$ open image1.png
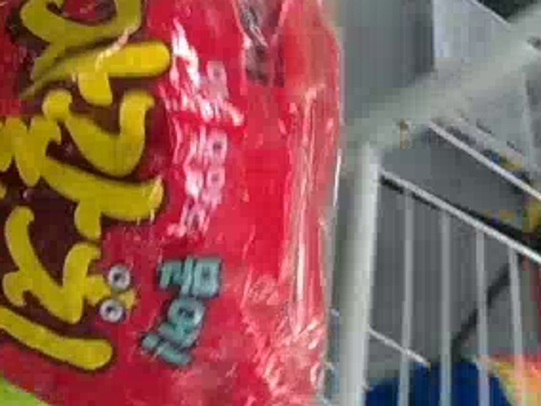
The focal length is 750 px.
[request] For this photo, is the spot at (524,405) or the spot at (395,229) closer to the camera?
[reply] the spot at (524,405)
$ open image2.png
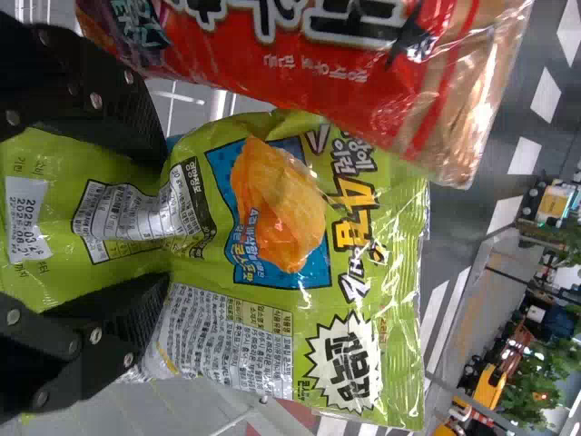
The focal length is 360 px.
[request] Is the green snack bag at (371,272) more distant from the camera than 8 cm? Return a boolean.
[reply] true
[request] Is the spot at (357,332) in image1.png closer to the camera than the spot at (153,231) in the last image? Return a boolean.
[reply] false
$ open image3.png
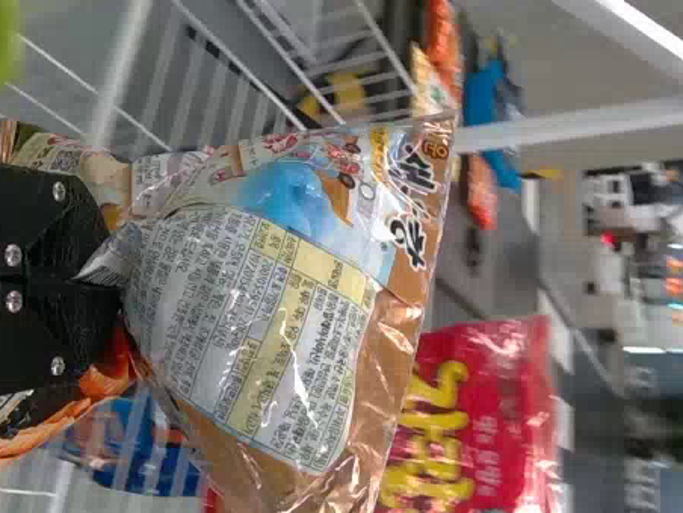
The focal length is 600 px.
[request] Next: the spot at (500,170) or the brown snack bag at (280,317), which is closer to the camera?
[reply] the brown snack bag at (280,317)
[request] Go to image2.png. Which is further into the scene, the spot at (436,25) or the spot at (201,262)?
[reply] the spot at (201,262)
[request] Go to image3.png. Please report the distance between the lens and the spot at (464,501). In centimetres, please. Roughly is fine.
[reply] around 32 cm
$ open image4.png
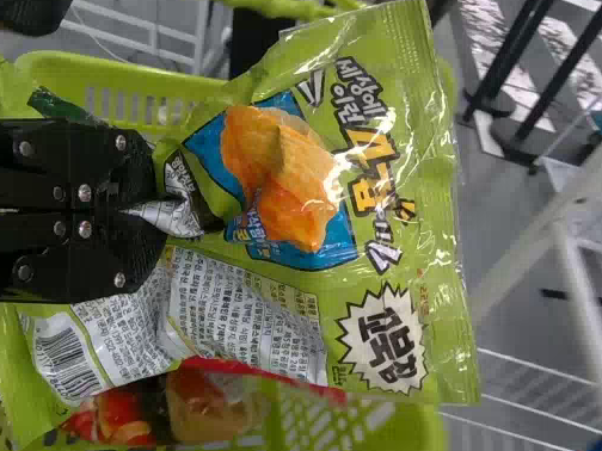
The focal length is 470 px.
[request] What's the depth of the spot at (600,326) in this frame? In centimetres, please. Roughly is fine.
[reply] around 25 cm
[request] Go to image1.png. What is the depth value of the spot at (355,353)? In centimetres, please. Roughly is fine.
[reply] around 32 cm
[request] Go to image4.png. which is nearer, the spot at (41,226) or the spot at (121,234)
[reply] the spot at (41,226)
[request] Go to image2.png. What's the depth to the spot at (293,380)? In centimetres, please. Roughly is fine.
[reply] around 13 cm
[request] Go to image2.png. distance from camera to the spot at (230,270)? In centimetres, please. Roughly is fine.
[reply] around 14 cm
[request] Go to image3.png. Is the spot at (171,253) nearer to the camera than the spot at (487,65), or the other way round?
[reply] the spot at (171,253)
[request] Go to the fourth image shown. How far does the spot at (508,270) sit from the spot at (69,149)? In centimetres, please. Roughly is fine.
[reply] around 31 cm
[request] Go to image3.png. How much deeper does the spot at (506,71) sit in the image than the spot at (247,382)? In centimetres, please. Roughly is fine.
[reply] around 147 cm
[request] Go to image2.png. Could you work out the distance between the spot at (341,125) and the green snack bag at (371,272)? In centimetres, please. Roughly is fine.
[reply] around 6 cm
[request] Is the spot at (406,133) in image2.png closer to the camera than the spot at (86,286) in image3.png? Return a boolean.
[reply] true
